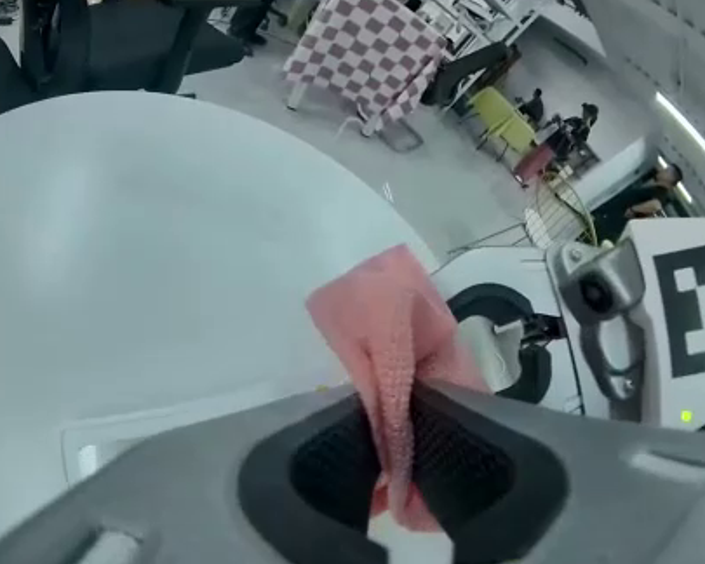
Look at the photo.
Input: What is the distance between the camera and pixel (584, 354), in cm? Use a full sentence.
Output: Pixel (584, 354) has a depth from the camera of 9.0 cm.
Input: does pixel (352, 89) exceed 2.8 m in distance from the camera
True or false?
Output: False.
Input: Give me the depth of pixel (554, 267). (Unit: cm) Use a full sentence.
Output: Pixel (554, 267) lies at roughly 10.4 cm from the camera.
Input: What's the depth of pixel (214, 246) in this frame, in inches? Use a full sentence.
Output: Seen from the camera, pixel (214, 246) lies at a depth of 6.5 in.
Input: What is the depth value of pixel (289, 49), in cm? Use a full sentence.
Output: Seen from the camera, pixel (289, 49) lies at a depth of 172.6 cm.
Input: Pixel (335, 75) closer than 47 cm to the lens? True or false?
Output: False.
